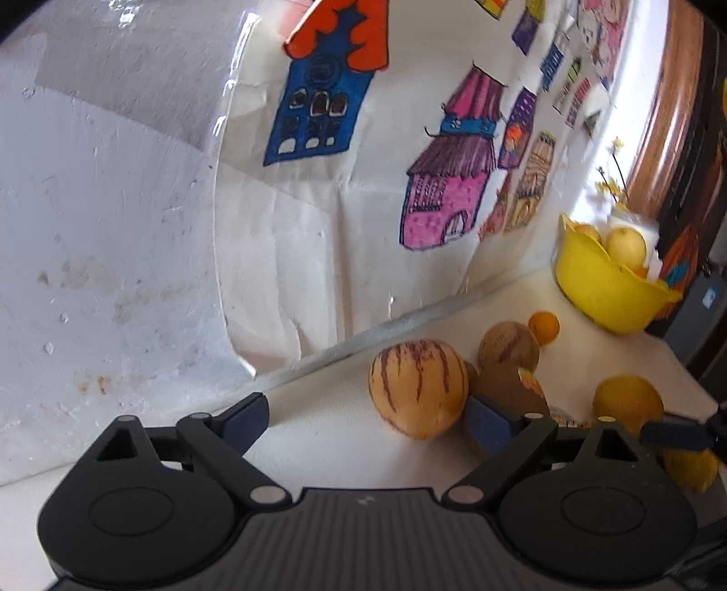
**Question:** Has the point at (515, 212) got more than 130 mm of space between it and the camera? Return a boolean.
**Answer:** true

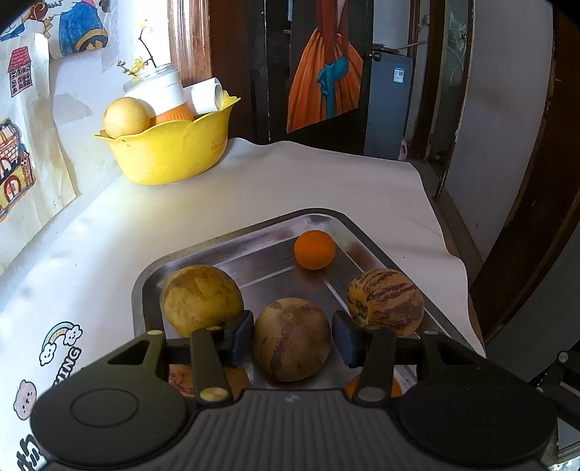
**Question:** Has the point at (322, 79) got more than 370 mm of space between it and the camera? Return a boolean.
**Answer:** true

